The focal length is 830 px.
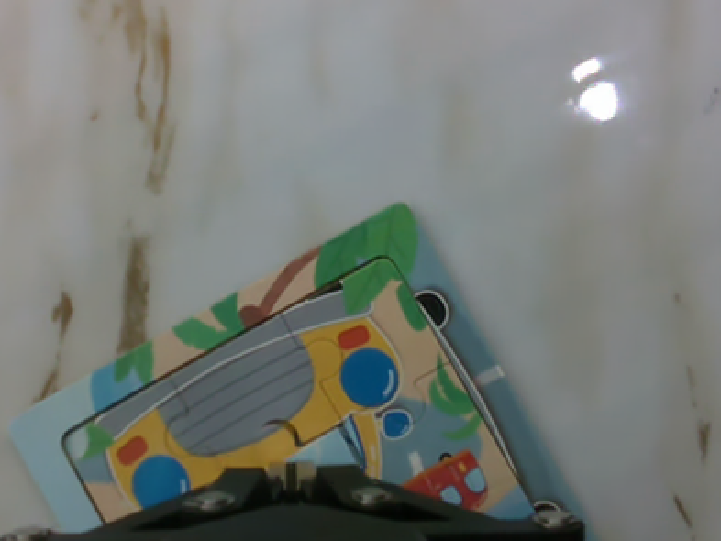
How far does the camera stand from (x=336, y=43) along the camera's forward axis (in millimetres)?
265

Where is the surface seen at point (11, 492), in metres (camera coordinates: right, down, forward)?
(-0.112, 0.071, 0.263)

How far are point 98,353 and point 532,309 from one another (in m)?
0.14

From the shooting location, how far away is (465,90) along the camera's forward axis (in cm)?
26.8

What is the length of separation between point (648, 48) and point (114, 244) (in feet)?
0.60

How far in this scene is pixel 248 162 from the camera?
264 mm

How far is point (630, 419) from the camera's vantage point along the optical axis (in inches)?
10.79

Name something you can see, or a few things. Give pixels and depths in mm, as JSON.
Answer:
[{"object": "puzzle", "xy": [320, 406], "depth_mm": 264}]

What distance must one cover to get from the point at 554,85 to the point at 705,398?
111 millimetres

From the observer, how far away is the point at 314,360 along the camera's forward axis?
0.864 ft

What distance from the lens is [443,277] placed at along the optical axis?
0.27m

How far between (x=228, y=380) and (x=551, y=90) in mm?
139

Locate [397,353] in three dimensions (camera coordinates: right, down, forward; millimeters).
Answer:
(12, 26, 265)

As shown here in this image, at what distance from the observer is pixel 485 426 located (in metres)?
0.27

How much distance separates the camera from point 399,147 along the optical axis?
0.876 ft
